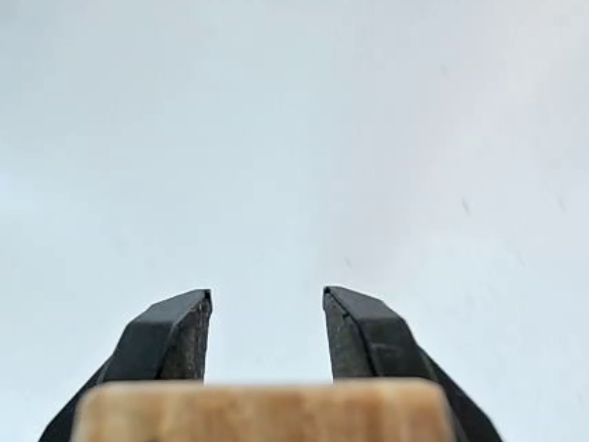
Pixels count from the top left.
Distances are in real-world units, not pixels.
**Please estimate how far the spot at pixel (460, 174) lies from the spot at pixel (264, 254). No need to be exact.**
94 mm

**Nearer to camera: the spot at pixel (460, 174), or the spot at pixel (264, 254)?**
the spot at pixel (460, 174)

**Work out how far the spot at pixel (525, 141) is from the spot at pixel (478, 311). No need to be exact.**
68 mm

